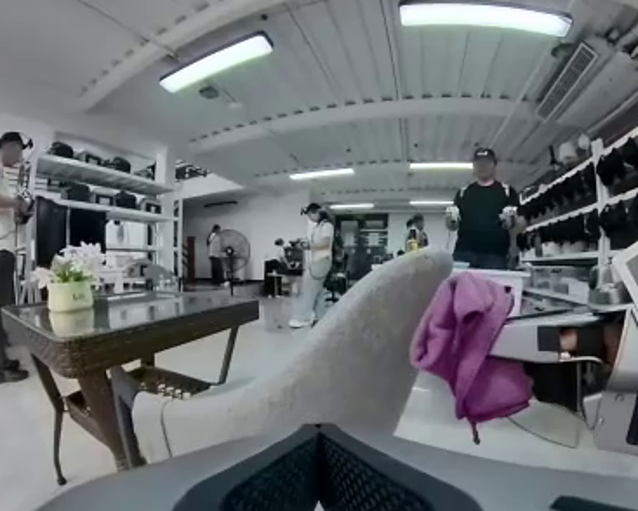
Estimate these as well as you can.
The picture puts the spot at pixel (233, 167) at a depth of 5.2 m.
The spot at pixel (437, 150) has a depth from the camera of 4.4 m.
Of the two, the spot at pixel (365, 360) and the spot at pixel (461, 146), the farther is the spot at pixel (461, 146).
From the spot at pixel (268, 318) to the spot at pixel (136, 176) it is 2.6 m.
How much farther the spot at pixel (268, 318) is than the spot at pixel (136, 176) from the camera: 0.8 m.
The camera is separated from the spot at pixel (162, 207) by 3.5 m.
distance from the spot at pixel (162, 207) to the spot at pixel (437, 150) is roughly 4.6 m
